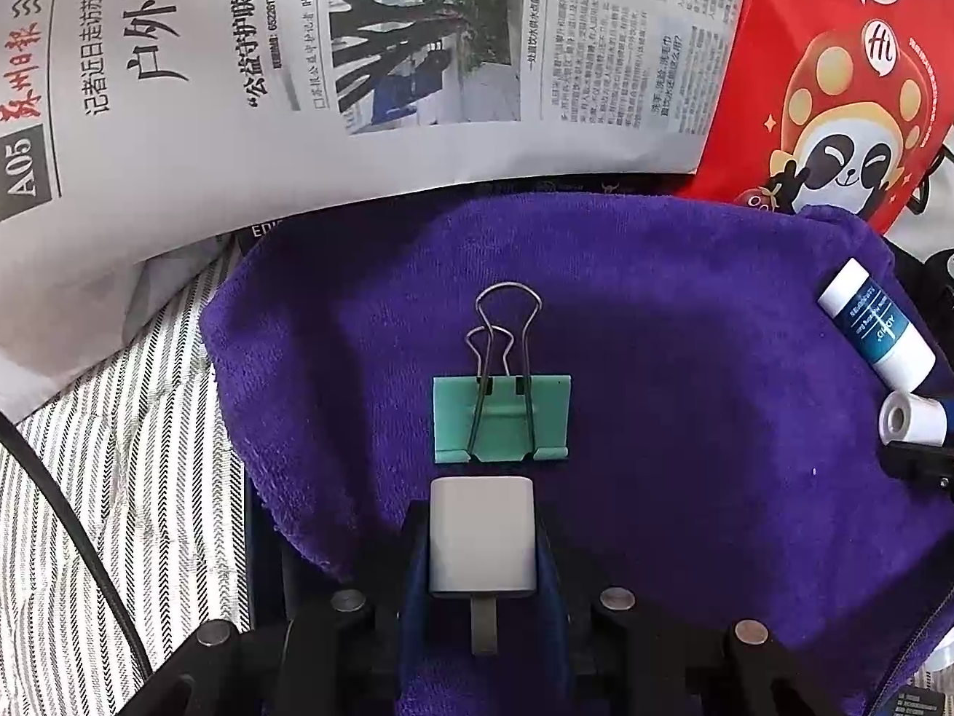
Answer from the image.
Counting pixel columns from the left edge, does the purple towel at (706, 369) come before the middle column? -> no
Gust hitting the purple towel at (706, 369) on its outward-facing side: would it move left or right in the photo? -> left
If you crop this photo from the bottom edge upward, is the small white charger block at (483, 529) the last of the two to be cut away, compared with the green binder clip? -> no
